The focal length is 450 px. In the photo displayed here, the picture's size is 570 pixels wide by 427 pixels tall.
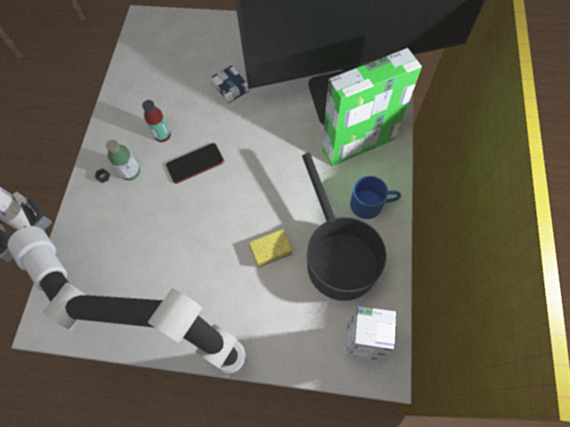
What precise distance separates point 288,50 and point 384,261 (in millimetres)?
525

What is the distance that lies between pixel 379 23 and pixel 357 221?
0.45 meters

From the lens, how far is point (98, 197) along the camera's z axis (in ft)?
3.78

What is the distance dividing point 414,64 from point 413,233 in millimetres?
822

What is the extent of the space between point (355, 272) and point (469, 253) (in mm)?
261

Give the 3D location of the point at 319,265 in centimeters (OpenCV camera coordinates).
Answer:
(8.0, 12.3, 106.2)

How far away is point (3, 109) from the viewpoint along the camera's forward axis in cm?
214.6

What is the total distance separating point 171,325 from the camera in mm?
616

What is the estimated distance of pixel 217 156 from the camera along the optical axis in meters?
1.19

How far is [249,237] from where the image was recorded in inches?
43.28

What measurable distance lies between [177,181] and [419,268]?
84.8 cm

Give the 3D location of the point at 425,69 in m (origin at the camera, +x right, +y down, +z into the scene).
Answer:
(0.668, -0.685, 2.175)

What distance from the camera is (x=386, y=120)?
108.4 cm

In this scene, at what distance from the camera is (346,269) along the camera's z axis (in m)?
1.06

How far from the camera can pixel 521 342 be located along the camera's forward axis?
2.489 feet

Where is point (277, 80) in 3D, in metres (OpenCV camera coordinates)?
(-0.019, -0.332, 1.128)

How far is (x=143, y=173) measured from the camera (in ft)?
3.87
